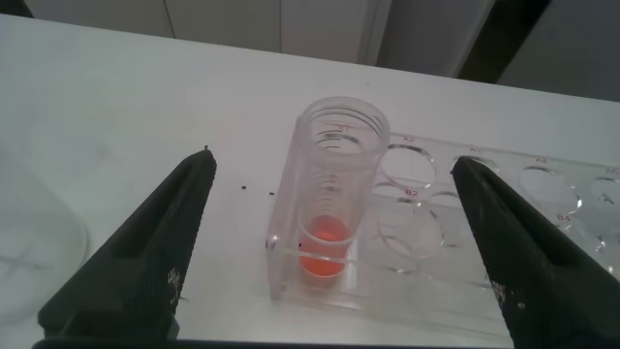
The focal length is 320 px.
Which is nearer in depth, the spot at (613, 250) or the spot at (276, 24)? The spot at (613, 250).
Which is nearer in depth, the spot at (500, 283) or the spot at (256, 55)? The spot at (500, 283).
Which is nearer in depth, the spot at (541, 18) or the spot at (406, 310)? The spot at (406, 310).
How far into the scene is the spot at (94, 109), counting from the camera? Approx. 10.1in.
